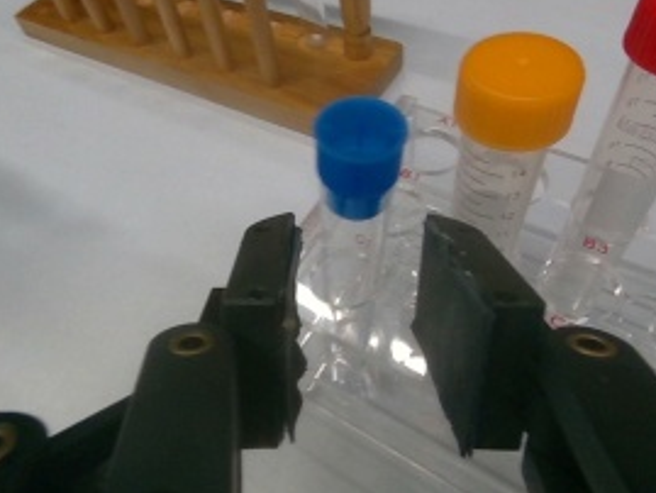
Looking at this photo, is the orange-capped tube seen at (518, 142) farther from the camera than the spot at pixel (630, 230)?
No.
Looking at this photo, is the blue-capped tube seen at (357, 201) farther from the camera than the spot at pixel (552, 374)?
Yes.
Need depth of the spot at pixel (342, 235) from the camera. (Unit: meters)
0.088
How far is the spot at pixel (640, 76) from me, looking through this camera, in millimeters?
99
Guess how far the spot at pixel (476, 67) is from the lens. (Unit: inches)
3.6
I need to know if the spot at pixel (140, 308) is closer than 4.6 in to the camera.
No.
